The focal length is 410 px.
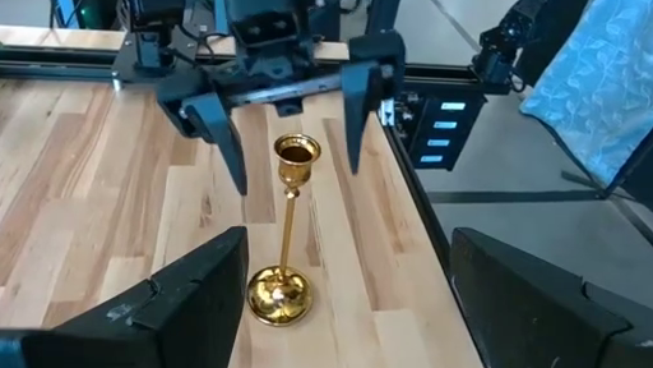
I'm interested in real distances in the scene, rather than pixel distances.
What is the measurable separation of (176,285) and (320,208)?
0.448 m

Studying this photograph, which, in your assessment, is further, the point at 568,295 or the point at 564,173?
the point at 564,173

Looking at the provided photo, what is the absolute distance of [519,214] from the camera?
1.939m

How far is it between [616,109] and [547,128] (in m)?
0.422

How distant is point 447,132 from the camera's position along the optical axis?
831 mm

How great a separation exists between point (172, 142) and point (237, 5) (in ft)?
1.143

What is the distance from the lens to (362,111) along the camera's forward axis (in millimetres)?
303

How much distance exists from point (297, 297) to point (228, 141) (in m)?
0.184

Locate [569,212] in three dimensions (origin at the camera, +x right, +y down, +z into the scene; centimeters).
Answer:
(114.9, 13.6, 198.8)

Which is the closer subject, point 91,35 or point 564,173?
point 91,35

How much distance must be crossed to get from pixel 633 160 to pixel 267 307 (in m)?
2.308

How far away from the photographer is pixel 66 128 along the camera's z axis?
0.564m

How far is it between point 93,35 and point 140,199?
46.0 cm

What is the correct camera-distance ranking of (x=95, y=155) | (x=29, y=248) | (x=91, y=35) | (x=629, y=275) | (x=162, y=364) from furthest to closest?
(x=629, y=275), (x=91, y=35), (x=95, y=155), (x=29, y=248), (x=162, y=364)

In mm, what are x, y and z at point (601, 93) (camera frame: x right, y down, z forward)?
(1487, -488, 2271)

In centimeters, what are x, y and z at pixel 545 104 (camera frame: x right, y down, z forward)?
(135.4, -49.5, 259.5)

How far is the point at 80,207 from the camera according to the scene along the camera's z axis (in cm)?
46.5

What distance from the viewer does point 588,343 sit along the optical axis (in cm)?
6.2

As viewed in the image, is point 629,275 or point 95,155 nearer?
point 95,155

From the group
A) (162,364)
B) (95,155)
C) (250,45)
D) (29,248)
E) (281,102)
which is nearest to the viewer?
(162,364)

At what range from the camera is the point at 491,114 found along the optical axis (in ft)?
8.507

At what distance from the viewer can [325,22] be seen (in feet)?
7.791

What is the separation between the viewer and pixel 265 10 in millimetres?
269
